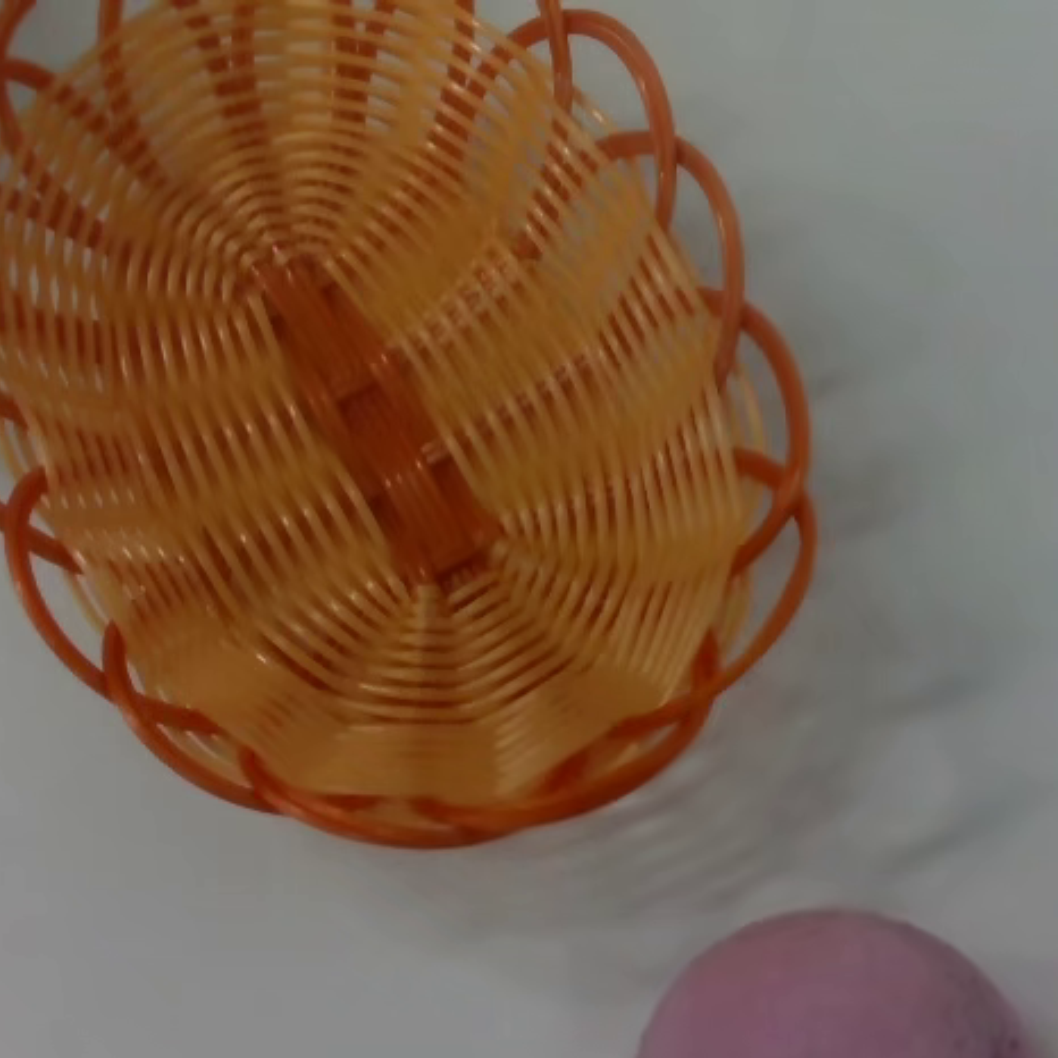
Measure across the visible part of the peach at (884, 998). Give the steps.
Actual size: about 4.9 cm
Edge pixels: (661, 998), (1006, 998)
Apparent size = 1006 - 661 = 345 px
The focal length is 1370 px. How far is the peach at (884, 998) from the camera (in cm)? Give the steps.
Distance from the camera = focal length * actual size / apparent size = 1370 * 4.9 / 345 = 19.5 cm
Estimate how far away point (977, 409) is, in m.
0.24
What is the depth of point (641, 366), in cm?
22.7
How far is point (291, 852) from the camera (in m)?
0.22
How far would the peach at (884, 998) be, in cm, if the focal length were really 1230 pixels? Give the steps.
Distance from the camera = focal length * actual size / apparent size = 1230 * 4.9 / 345 = 17.5 cm
